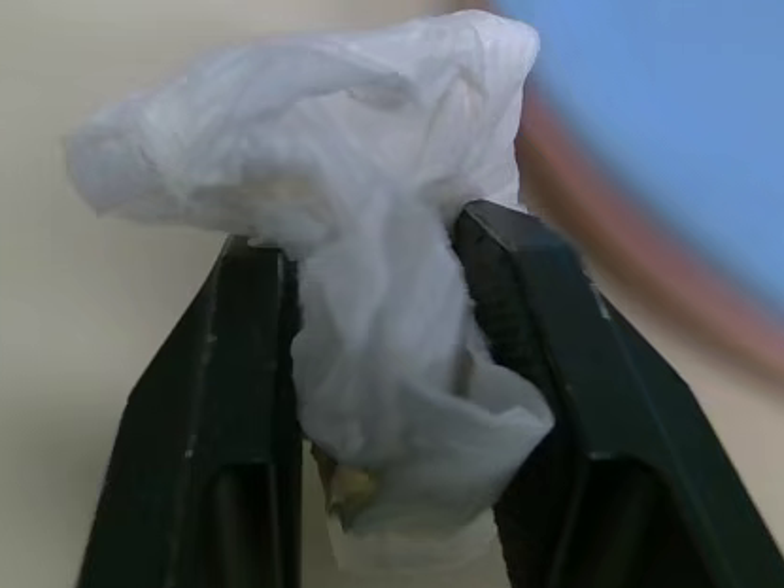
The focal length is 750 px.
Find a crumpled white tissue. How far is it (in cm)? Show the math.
Pixel: (346, 174)
Edge pixels: (293, 38), (369, 566)
Apparent size = sqrt((369 - 293)^2 + (566 - 38)^2) = 533 px
Actual size: about 5.4 cm
Distance from the camera = focal length * actual size / apparent size = 750 * 5.4 / 533 = 7.6 cm
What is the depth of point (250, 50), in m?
0.080
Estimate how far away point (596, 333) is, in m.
0.065
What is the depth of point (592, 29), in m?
0.168
